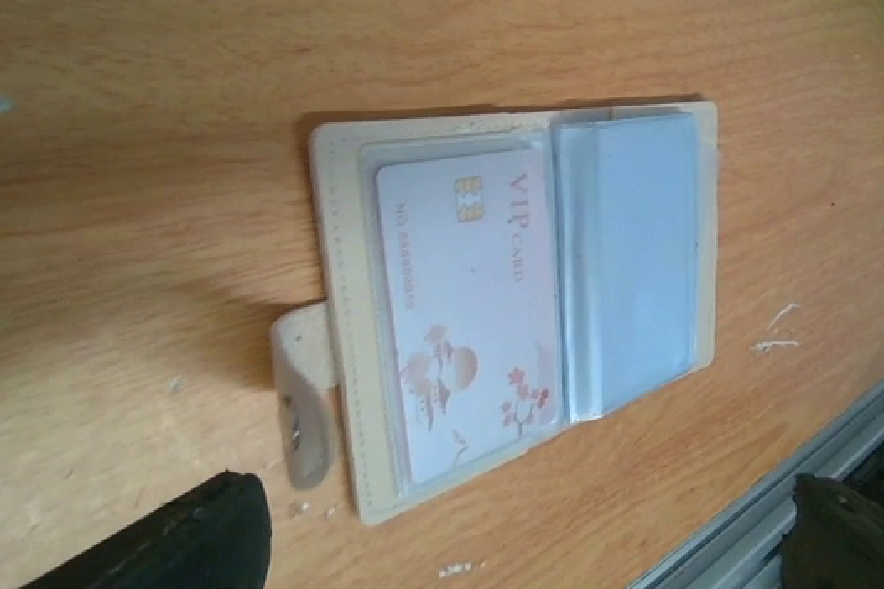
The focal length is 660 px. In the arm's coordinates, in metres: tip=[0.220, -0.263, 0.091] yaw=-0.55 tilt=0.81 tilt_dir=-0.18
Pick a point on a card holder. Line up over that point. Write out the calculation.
Card holder: at (453, 383)
Going straight down, the gripper lands at: (286, 376)
Offset right in the image ≈ 0.043 m
Offset up in the image ≈ -0.011 m
Image right, in the arm's axes = (cos(yaw), sin(yaw)) = (cos(-0.55), sin(-0.55)) = (0.853, -0.523)
Image up, in the arm's axes = (-sin(yaw), cos(yaw)) = (0.523, 0.853)
Move = offset right × image right + offset up × image up = 0.043 × (0.853, -0.523) + (-0.011) × (0.523, 0.853) = (0.031, -0.032) m
Target = tip + move = (0.220, -0.263) + (0.031, -0.032) = (0.251, -0.295) m
Distance to move = √(0.031² + (-0.032)²) = 0.045 m
Already lined up (within 0.02 m)? 0.045 ≥ 0.02, so no
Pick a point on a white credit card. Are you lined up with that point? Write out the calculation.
White credit card: at (468, 229)
Going straight down, the gripper lands at: (286, 376)
Offset right in the image ≈ 0.049 m
Offset up in the image ≈ 0.031 m
Image right, in the arm's axes = (cos(yaw), sin(yaw)) = (cos(-0.55), sin(-0.55)) = (0.853, -0.523)
Image up, in the arm's axes = (-sin(yaw), cos(yaw)) = (0.523, 0.853)
Move = offset right × image right + offset up × image up = 0.049 × (0.853, -0.523) + 0.031 × (0.523, 0.853) = (0.058, 0.001) m
Target = tip + move = (0.220, -0.263) + (0.058, 0.001) = (0.278, -0.262) m
Distance to move = √(0.058² + 0.001²) = 0.058 m
Lined up (within 0.02 m)? 0.058 ≥ 0.02, so no
